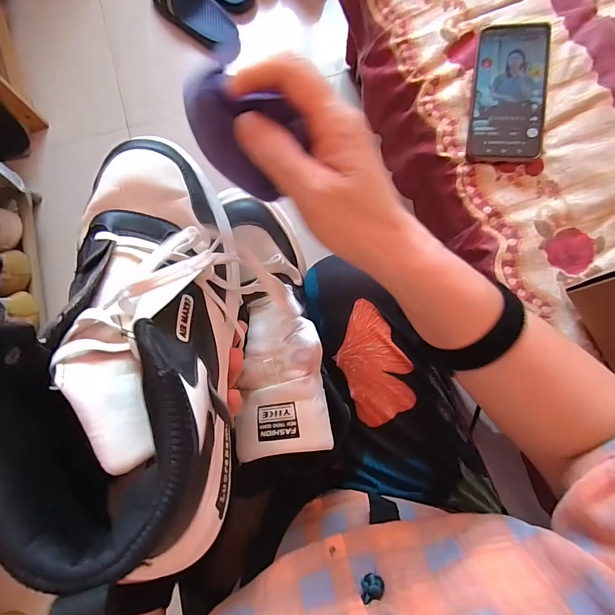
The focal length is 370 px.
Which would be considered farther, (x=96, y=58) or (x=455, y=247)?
(x=96, y=58)

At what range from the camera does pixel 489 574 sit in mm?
221

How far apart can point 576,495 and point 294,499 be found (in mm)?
241

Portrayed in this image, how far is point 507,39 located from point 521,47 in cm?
2.0

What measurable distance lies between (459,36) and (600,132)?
200 mm

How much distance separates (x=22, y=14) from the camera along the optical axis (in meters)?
0.992

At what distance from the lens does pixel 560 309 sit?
0.418m

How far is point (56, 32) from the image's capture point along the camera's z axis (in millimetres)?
1000

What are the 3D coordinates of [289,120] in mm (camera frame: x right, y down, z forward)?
(-10, -100, 201)

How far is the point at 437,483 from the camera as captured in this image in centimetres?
35.0

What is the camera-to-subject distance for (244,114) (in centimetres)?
20.2

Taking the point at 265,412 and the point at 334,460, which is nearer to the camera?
the point at 265,412

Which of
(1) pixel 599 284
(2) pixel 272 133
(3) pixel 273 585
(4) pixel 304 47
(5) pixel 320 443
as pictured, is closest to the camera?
(2) pixel 272 133

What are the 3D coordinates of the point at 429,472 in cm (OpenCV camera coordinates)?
(11.2, 15.3, 34.8)

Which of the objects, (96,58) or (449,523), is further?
(96,58)

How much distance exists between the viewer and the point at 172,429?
0.163 meters

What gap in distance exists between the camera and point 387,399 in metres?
0.358

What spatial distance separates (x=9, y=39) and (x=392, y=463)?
1347 mm

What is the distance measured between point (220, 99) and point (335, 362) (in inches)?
9.88

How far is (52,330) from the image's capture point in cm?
18.9

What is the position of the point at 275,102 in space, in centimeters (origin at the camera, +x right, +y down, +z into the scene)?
(-1.7, -10.8, 19.9)

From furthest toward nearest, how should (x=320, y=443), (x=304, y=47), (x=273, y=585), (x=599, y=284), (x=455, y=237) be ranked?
(x=304, y=47), (x=455, y=237), (x=599, y=284), (x=320, y=443), (x=273, y=585)

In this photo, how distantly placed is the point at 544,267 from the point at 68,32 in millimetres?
1296
